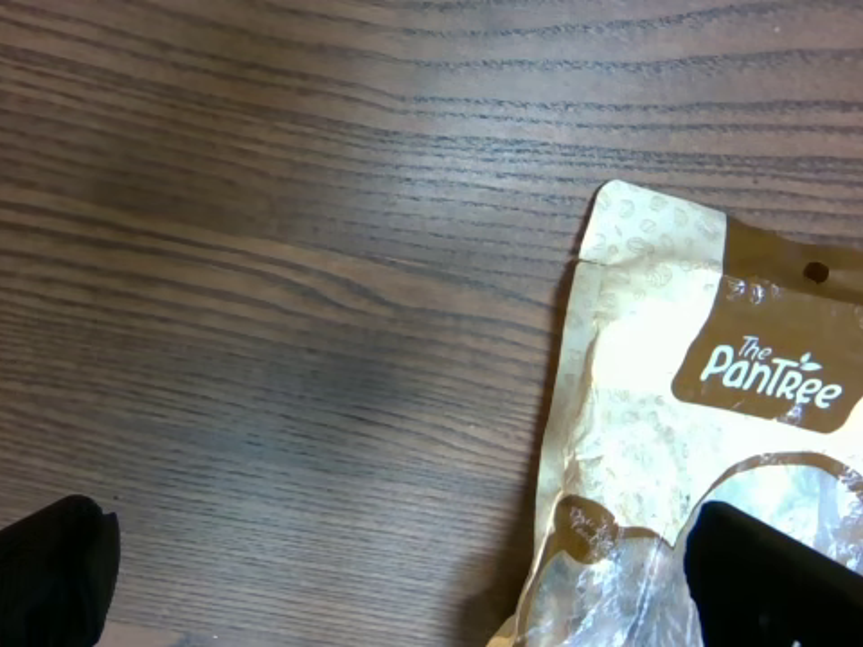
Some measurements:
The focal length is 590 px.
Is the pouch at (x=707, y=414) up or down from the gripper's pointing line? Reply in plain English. In the tool frame, the vertical direction toward the pouch at (x=707, y=414) is down.
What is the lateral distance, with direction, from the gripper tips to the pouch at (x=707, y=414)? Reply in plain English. Laterally, the pouch at (x=707, y=414) lies away from the gripper tips by 11.0 centimeters to the right.
